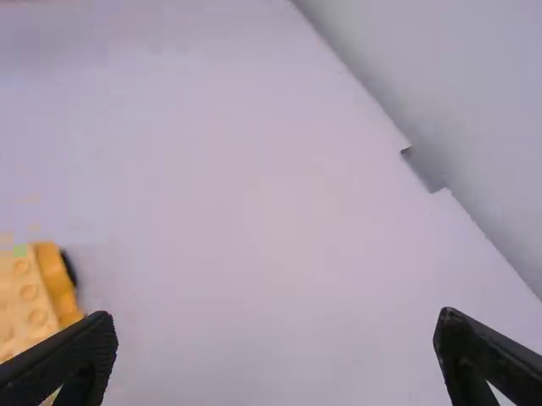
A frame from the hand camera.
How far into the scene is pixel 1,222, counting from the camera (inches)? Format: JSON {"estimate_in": 9.3}
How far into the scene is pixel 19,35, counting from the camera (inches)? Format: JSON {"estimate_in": 12.6}
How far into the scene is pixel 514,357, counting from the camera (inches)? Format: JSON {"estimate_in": 2.6}
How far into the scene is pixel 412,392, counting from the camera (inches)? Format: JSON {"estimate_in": 10.5}
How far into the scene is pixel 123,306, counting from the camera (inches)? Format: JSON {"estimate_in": 9.2}
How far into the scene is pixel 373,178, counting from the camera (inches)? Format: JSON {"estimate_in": 14.8}
